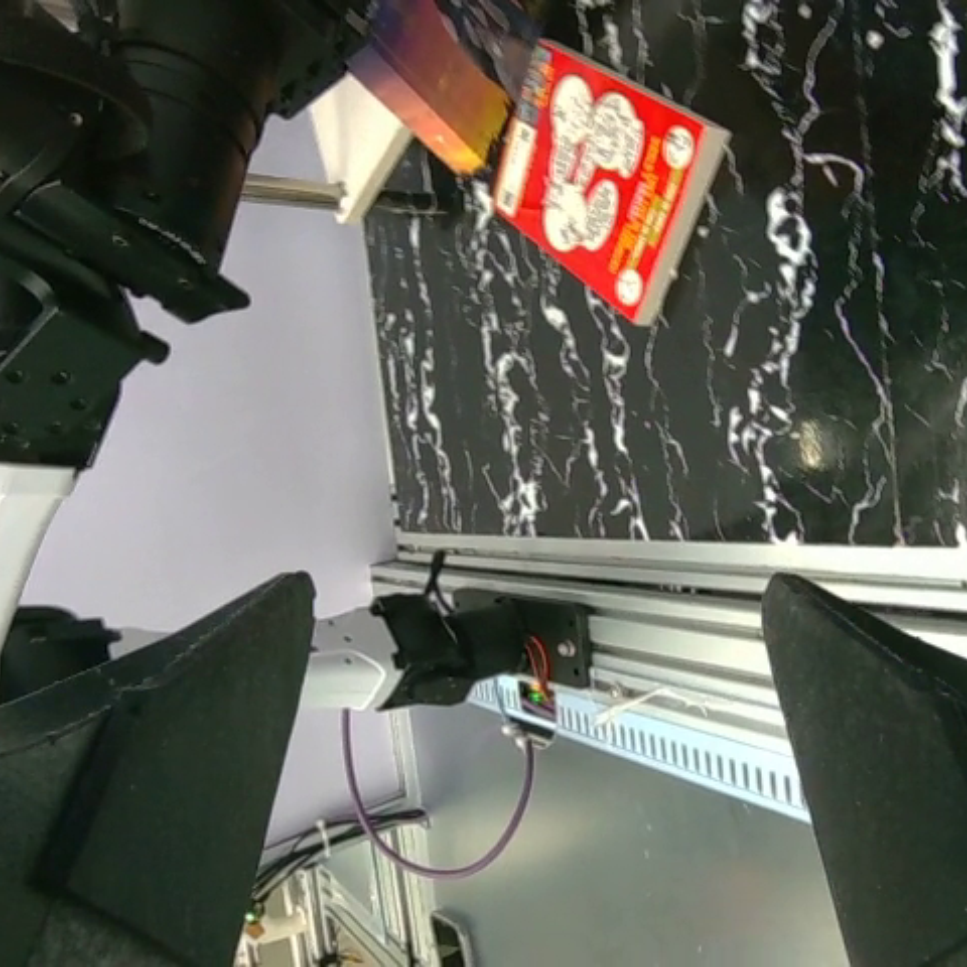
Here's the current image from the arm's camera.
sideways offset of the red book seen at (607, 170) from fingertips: right 4.5 cm
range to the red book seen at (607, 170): 52.7 cm
